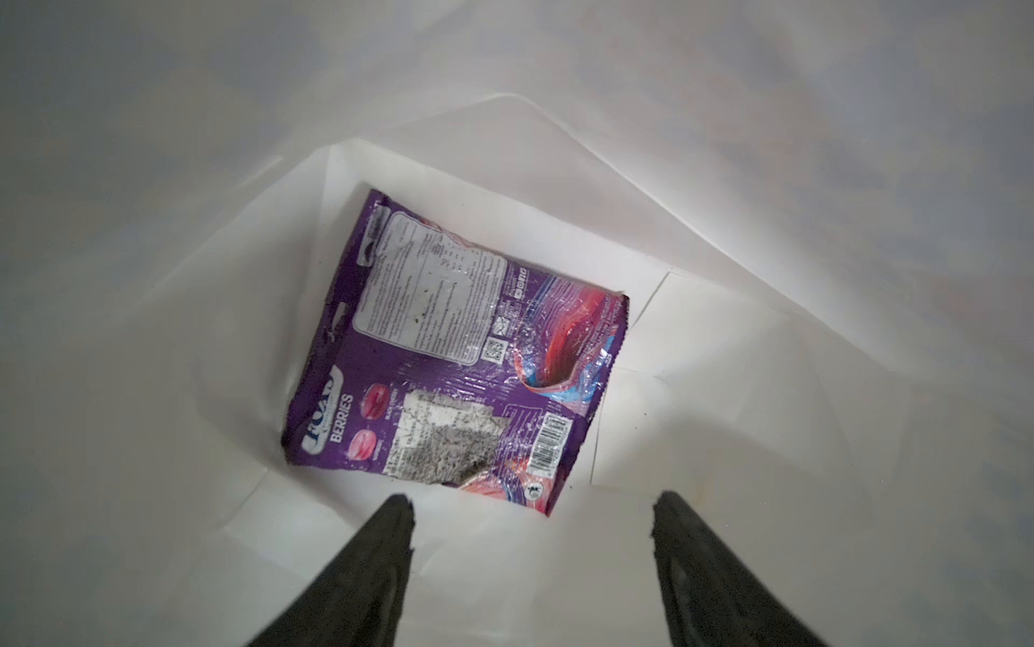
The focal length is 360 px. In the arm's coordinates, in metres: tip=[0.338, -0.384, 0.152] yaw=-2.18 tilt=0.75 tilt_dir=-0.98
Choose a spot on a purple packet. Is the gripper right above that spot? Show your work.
Purple packet: at (465, 351)
Spot straight below the gripper: (459, 453)
Error right in the picture ≈ 0.000 m
Error up in the picture ≈ 0.054 m
Picture right, in the arm's axes = (cos(yaw), sin(yaw)) = (cos(-2.18), sin(-2.18)) = (-0.572, -0.820)
Picture up, in the arm's axes = (-sin(yaw), cos(yaw)) = (0.820, -0.572)
Move = error right × picture right + error up × picture up = 0.000 × (-0.572, -0.820) + 0.054 × (0.820, -0.572) = (0.044, -0.031) m
Target = tip + move = (0.338, -0.384) + (0.044, -0.031) = (0.382, -0.415) m
Distance to move = √(0.044² + (-0.031)²) = 0.054 m
Lined up (within 0.02 m)? 0.054 ≥ 0.02, so no
